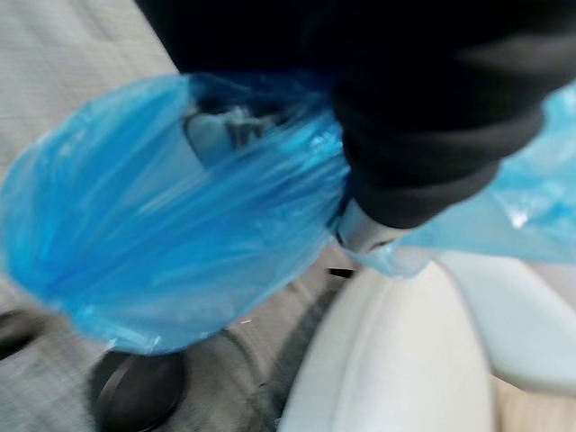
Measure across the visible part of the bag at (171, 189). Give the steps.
Physical span: about 11.2 cm
Edges: (105, 95), (254, 306)
Span in pixels = sqrt((254 - 105)^2 + (306 - 95)^2) = 258 px
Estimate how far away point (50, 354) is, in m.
0.450
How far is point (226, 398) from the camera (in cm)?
63.6
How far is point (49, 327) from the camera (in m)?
0.456
